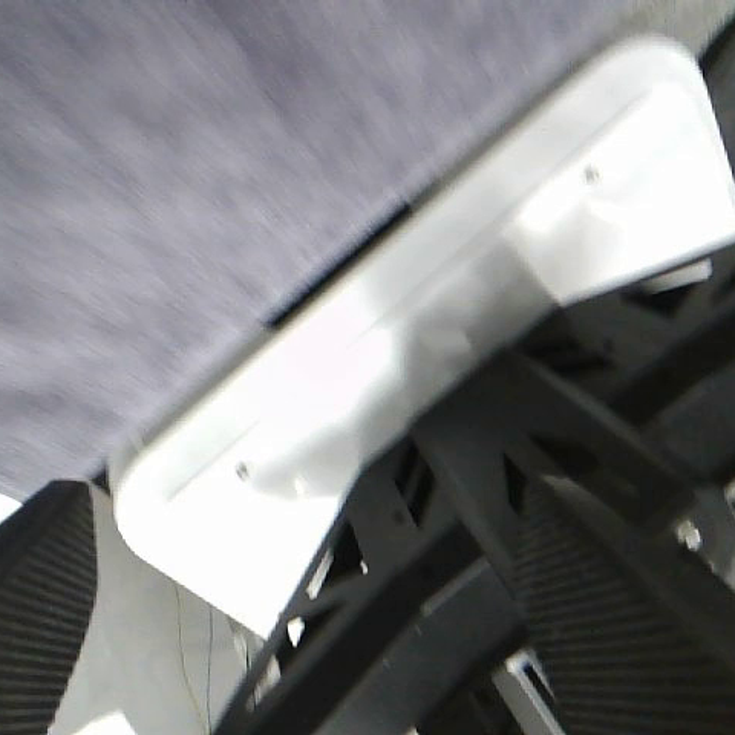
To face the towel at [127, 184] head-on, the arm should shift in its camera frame up.
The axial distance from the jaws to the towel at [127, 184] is 9 centimetres.
